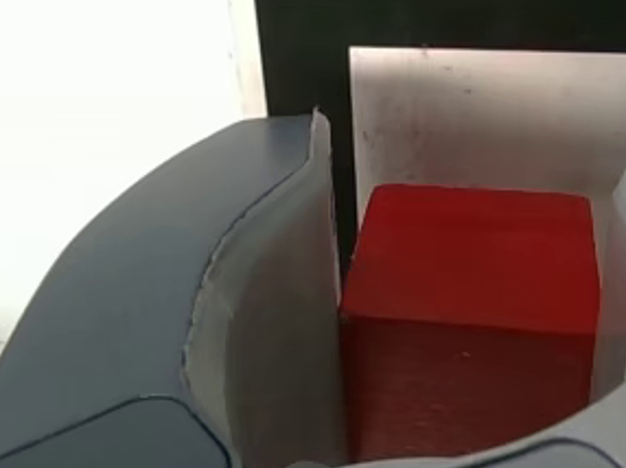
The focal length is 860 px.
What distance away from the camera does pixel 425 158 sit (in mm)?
177

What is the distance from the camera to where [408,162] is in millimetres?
179

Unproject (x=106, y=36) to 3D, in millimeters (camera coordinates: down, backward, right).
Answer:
(-41, -175, -43)

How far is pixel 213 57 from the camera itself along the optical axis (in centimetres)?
17.3

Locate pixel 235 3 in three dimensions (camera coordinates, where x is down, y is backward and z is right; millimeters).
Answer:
(-45, -165, -15)

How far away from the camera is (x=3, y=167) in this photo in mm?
203

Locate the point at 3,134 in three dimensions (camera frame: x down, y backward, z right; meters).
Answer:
(-0.023, -0.197, -0.071)

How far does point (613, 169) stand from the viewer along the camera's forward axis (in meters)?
0.170

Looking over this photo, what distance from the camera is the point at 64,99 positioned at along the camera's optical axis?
0.187m

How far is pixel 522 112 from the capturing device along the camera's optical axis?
166 mm

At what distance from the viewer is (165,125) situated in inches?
7.30

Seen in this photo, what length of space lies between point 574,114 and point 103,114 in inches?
3.91

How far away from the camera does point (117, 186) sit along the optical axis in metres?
0.199
